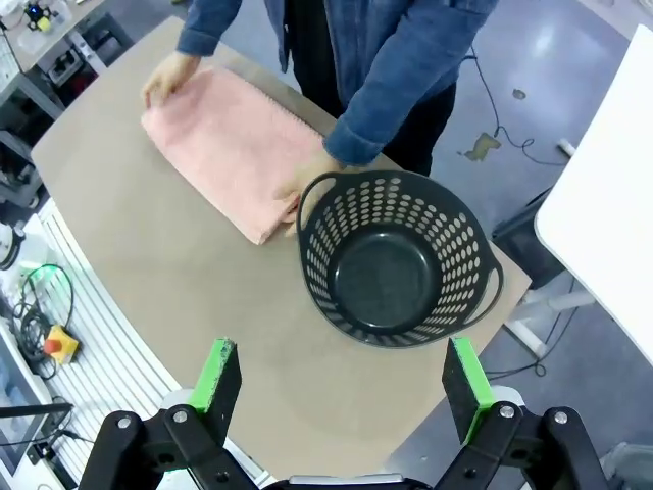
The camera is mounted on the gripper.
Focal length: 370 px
Find a dark basket and give the pixel. x=465, y=236
Would you say the spot at pixel x=219, y=104 lies more than 42 cm from where the camera is? yes
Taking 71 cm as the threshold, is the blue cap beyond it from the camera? blue cap not visible
